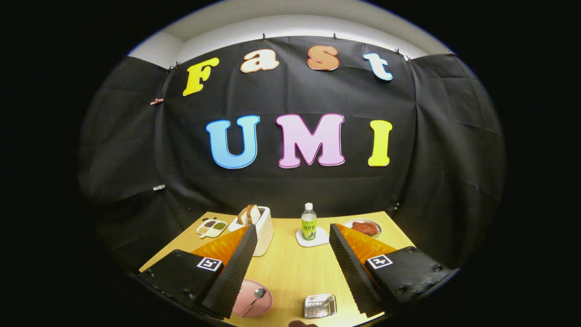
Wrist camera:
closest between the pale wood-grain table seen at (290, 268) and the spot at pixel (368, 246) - the spot at pixel (368, 246)
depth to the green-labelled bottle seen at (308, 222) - 55 centimeters
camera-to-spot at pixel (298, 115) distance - 73 centimeters
